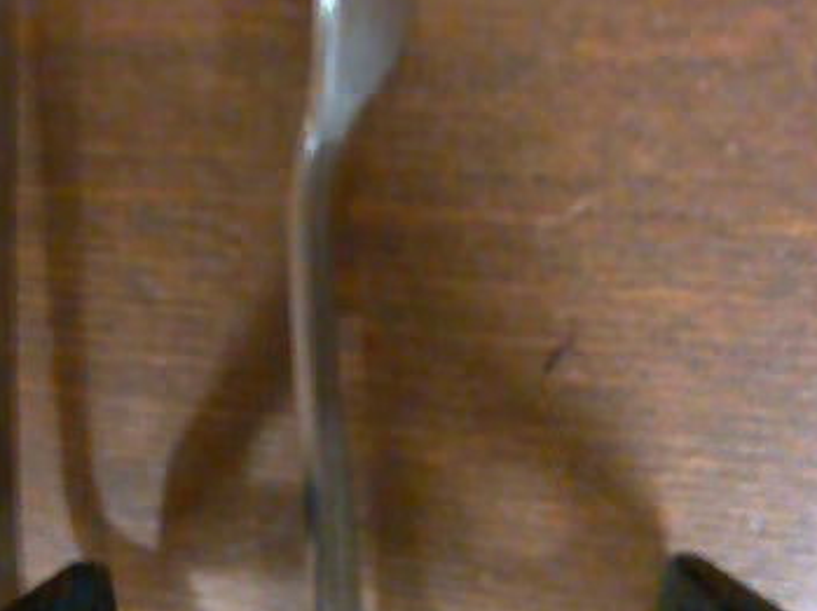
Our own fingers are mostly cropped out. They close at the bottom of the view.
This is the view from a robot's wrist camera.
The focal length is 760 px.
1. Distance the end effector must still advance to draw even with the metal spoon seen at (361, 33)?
That'd be 3.1 cm.
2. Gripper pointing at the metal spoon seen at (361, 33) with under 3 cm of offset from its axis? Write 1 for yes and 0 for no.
0
